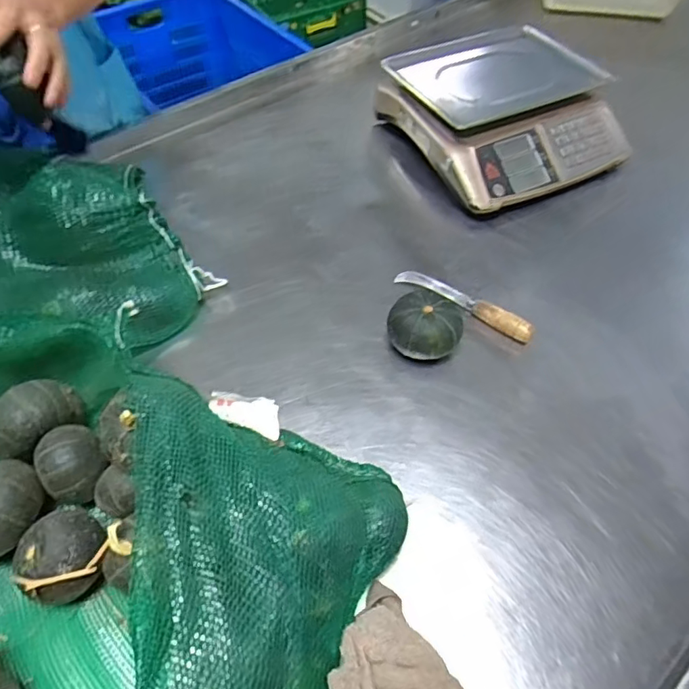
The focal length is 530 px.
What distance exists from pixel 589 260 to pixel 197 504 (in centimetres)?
64.8

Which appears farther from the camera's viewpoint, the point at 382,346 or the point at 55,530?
the point at 382,346

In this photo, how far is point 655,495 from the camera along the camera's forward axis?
594 millimetres

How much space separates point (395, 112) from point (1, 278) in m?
0.652

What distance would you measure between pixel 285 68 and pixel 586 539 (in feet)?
3.161

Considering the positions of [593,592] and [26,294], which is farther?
[26,294]

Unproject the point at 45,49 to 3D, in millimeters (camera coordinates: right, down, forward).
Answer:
(-326, -322, 580)

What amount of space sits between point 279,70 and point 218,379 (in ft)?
2.206

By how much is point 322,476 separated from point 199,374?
0.912ft

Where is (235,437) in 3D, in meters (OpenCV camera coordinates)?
(-0.100, 0.085, 0.486)

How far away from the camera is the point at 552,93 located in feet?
2.928

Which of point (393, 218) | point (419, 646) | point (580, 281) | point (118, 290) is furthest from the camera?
point (393, 218)

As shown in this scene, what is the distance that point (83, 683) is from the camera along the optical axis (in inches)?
19.04

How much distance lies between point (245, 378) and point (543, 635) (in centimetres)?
43.6

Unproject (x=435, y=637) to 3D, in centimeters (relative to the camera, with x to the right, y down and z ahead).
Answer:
(9.4, 30.2, 54.9)

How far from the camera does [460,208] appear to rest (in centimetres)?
86.5

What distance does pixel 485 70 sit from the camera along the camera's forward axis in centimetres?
94.2

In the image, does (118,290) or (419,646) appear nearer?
(419,646)

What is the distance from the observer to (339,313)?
74.4cm

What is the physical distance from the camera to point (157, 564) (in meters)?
0.405

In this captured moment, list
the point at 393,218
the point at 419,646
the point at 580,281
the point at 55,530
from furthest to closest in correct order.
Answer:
the point at 393,218
the point at 580,281
the point at 55,530
the point at 419,646

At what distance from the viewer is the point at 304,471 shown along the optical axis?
48.8 centimetres

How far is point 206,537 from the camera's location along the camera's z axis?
42.0 cm
